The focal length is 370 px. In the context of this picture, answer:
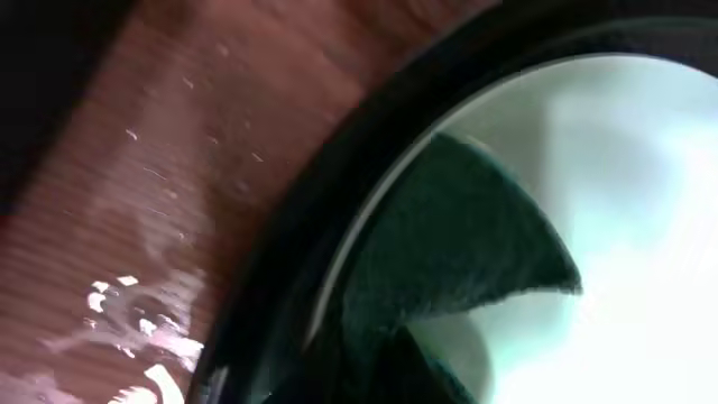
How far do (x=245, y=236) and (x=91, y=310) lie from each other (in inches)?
1.77

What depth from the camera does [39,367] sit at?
9.6 cm

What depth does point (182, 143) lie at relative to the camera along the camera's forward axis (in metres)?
0.100

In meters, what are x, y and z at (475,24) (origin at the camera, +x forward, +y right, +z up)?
(0.114, 0.035, 0.056)

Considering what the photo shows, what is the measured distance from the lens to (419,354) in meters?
0.070

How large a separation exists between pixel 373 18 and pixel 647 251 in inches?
4.90

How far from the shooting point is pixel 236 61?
0.333ft

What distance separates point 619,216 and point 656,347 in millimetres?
54

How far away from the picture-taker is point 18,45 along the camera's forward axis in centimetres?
9.1

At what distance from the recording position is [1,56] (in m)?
0.090

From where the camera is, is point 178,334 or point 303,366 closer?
point 303,366

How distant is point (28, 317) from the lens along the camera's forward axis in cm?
9.5

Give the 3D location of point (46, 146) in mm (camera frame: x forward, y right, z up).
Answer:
(93, -82, 15)

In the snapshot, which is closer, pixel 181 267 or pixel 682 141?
pixel 181 267

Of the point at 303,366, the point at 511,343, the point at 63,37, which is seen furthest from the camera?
the point at 511,343

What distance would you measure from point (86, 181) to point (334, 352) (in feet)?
0.263

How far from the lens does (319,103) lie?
108 millimetres
